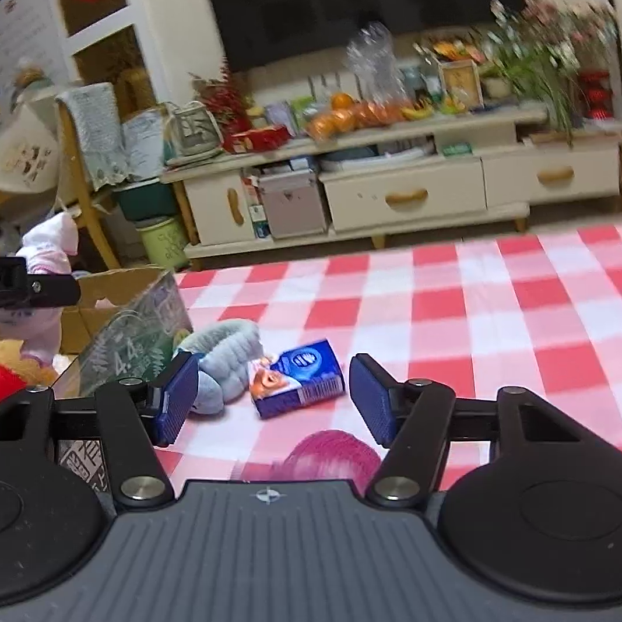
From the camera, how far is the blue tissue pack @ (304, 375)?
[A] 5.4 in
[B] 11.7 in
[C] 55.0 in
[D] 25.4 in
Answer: B
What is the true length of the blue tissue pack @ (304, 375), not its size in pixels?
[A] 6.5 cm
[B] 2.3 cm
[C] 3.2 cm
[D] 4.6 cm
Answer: A
